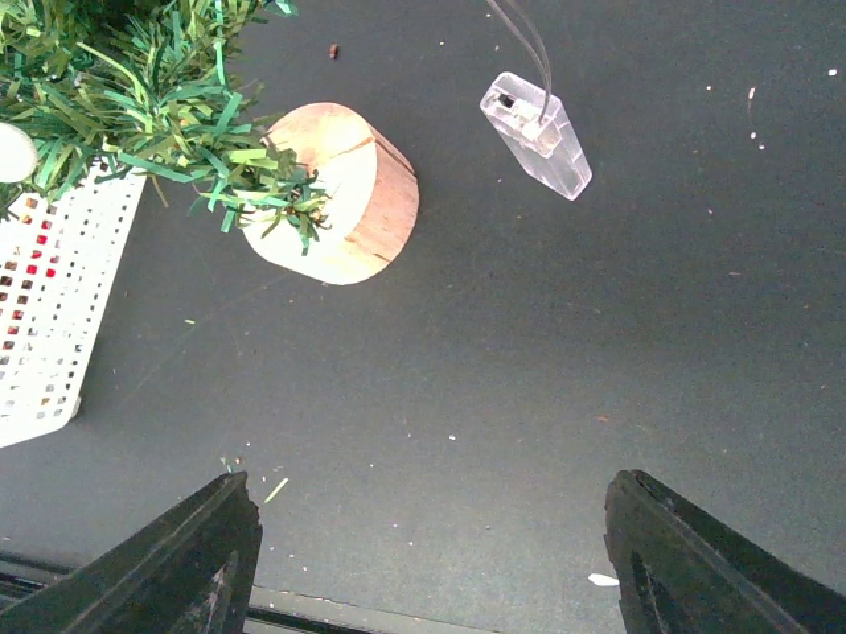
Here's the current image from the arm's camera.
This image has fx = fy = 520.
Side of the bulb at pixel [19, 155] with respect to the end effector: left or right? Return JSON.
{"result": "left"}
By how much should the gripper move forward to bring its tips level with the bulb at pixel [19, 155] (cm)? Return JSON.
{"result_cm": 6.8}
